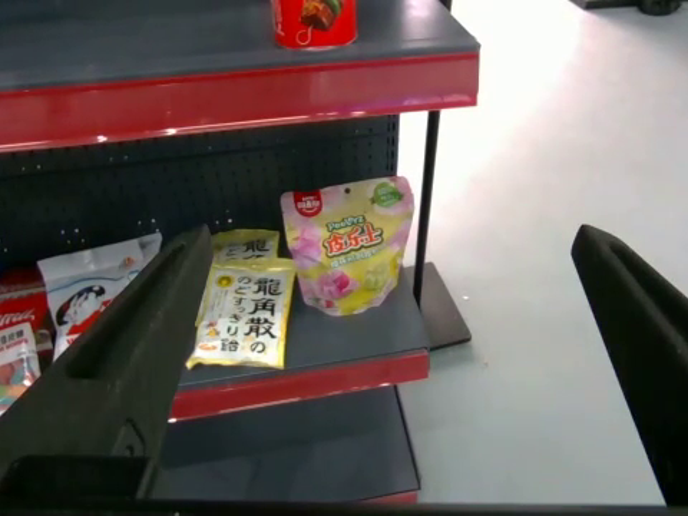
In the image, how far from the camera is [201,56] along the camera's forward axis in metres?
0.356

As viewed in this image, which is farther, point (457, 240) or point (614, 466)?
point (457, 240)

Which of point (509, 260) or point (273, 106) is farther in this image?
point (509, 260)

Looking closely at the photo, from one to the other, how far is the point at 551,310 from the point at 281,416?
86.9cm

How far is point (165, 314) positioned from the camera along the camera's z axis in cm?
9.6

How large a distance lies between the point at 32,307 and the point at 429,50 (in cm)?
65.0

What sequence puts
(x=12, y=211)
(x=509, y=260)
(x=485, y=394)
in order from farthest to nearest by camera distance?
(x=509, y=260) > (x=485, y=394) > (x=12, y=211)

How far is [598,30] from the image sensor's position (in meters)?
2.657

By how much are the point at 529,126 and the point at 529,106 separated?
0.160m

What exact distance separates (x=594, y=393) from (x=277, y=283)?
3.165ft

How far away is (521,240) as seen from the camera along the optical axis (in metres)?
1.601

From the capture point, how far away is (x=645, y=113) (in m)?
2.121

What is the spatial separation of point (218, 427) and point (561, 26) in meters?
2.805

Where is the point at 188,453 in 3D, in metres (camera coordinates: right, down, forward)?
(-0.315, 0.402, 0.979)

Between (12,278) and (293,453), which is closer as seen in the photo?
(12,278)

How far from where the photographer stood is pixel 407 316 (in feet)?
2.396

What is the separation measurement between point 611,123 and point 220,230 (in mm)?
1929

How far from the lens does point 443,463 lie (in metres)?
1.113

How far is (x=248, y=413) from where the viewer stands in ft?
3.383

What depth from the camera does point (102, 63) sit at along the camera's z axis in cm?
35.2

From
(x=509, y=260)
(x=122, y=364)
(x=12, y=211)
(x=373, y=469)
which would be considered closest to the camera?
(x=122, y=364)

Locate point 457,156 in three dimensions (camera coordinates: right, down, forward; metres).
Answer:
(0.463, -0.403, 1.891)

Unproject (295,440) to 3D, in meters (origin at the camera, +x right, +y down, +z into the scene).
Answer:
(-0.097, 0.384, 0.996)
